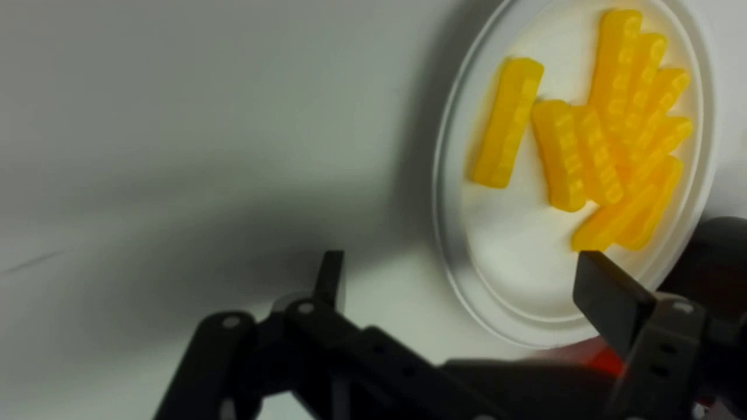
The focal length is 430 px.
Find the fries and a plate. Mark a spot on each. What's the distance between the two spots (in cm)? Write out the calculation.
Fries: at (563, 157), depth ≈ 18.7 cm
Plate: at (508, 251), depth ≈ 20.7 cm
Offset in the image plane ≈ 4.7 cm
Depth offset = 20.7 - 18.7 = 2.0 cm
Distance = √(offset in the image plane² + depth offset²) = √(4.7² + 2.0²) = 5.1 cm
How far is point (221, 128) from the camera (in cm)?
13.7
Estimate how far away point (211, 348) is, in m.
0.10
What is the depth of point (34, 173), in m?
0.12
